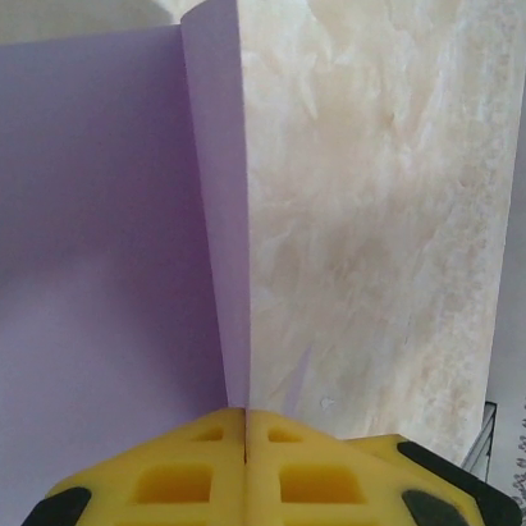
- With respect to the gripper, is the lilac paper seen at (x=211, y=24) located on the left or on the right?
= left
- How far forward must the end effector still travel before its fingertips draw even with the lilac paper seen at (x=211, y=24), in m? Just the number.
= 0.091
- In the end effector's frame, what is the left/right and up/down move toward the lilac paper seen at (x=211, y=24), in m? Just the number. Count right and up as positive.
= -0.010, 0.067
